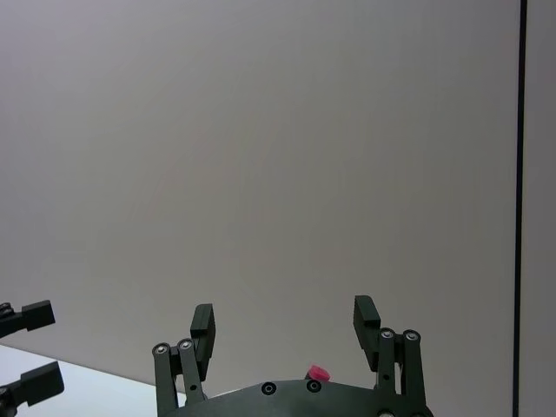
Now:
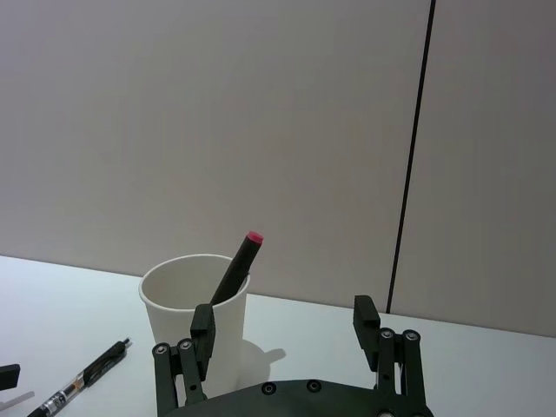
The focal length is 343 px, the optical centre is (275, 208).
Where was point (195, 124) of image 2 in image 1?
[253, 226]
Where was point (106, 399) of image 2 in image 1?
out of view
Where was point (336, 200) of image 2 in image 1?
[423, 314]
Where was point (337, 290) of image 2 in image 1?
out of view
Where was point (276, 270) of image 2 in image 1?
hidden
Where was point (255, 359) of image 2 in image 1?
out of view
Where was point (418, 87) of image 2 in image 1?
[519, 174]
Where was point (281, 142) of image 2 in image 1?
[350, 244]
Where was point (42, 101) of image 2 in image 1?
[111, 206]
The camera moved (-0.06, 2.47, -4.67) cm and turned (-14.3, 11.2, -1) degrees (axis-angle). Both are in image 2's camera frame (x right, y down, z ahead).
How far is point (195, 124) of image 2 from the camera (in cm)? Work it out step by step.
Match in image 1: (253, 226)
Lens distortion: small
Corrected for the turn = (253, 226) rotated by (14.3, -11.2, 1) degrees = (183, 137)
Disparity in y = 137 - 124 = 13 px
Pixels from centre = 137 - 208 = -71 px
Depth = (focal length * move down - pixels from centre * move ahead) / disparity = (343 * 2.47 - (-71) * (-4.67)) / 13 = (847.21 - 331.57) / 13 = 515.64 / 13 = 39.7 cm
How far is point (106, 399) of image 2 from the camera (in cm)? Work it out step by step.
Match in image 1: out of view, so can't triangulate
Depth by eye: about 30.0 cm
